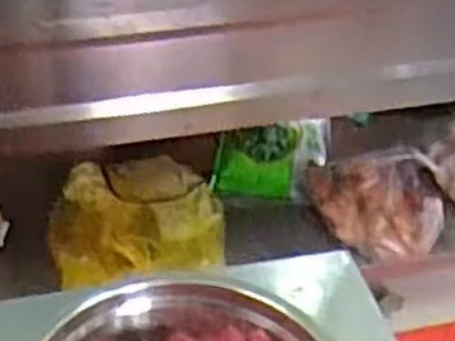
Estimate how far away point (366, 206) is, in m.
1.522
